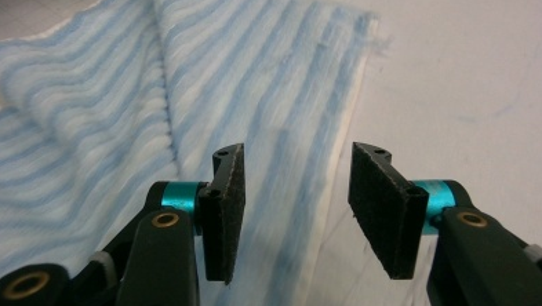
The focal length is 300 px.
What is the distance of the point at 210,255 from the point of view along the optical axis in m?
0.073

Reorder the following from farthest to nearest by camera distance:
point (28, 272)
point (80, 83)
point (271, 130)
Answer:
point (80, 83), point (271, 130), point (28, 272)

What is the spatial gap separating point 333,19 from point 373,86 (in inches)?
2.81

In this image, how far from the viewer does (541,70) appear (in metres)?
0.192

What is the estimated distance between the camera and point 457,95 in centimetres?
18.2

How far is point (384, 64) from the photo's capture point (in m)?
0.199

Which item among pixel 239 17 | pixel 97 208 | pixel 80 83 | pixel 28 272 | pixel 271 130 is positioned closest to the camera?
pixel 28 272

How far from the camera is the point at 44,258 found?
13.4cm

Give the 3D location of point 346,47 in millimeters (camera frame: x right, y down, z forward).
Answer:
(52, -73, 209)

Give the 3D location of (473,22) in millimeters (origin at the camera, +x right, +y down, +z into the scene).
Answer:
(148, -95, 220)

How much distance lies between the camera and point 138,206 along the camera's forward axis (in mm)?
146

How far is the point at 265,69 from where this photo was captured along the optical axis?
0.199 meters

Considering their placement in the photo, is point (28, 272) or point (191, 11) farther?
point (191, 11)

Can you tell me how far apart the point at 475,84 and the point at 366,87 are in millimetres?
68

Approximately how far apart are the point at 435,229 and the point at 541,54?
20.3 centimetres

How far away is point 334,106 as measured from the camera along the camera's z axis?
0.180m

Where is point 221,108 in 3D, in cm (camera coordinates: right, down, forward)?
(-3.0, -2.7, 18.1)

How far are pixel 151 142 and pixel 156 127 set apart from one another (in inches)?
0.43

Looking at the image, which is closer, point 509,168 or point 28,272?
point 28,272

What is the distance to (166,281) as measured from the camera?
0.050m

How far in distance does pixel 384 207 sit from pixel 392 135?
9.7 centimetres

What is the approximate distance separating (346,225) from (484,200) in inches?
2.72

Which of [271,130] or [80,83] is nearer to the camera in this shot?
[271,130]
